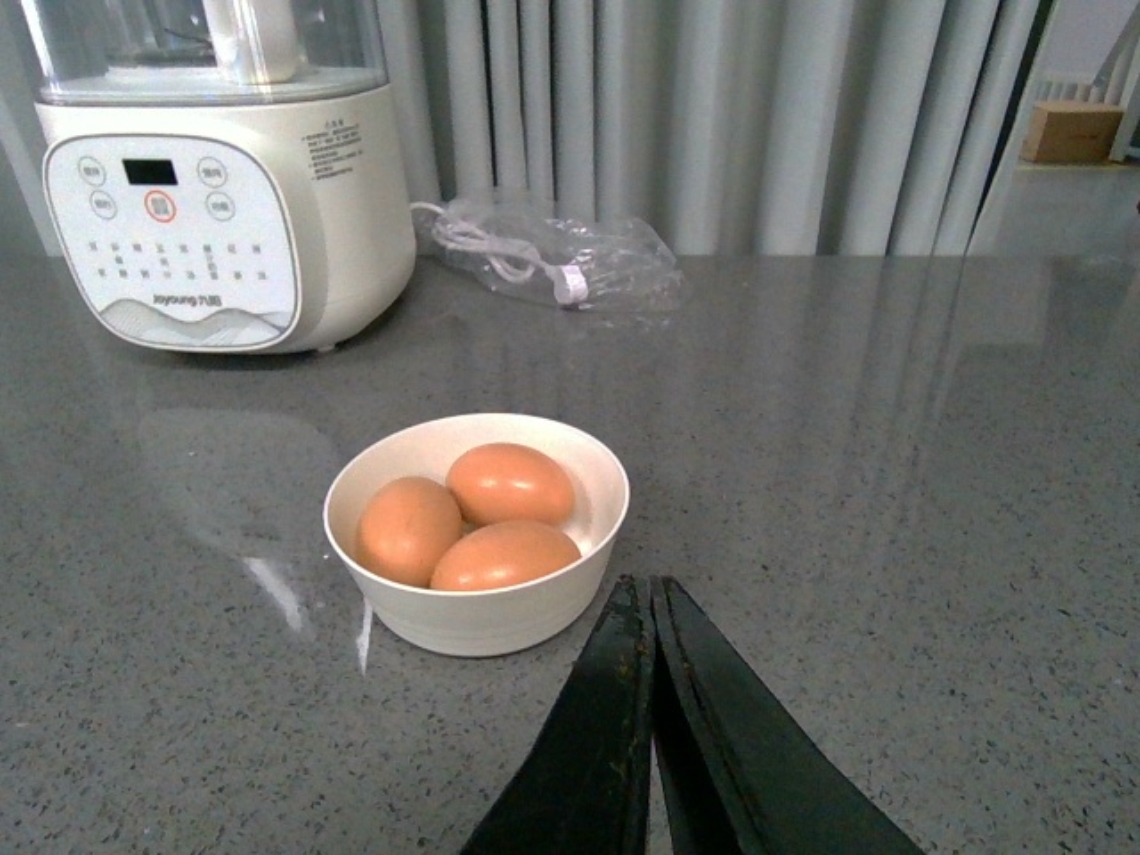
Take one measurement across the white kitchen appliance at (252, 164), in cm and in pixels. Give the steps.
Actual size ≈ 21.4 cm
Edges: (45, 190), (398, 146)
Apparent size = √((398 − 45)² + (190 − 146)²) = 356 px
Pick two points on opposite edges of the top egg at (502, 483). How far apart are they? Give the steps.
Actual size ≈ 5.2 cm
Edges: (447, 483), (570, 483)
Apparent size = 570 − 447 = 123 px
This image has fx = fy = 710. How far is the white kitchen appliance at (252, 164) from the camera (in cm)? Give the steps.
Depth = focal length × actual size / apparent size = 710 × 21.4 / 356 = 42.7 cm
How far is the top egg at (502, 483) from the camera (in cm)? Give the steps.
Depth = focal length × actual size / apparent size = 710 × 5.2 / 123 = 30.0 cm
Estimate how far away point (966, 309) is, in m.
0.566
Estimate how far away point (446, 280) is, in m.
0.624
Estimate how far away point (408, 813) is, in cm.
21.3
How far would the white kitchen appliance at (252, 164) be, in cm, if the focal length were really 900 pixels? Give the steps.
Depth = focal length × actual size / apparent size = 900 × 21.4 / 356 = 54.1 cm
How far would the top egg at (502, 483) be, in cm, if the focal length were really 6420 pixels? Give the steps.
Depth = focal length × actual size / apparent size = 6420 × 5.2 / 123 = 271.4 cm
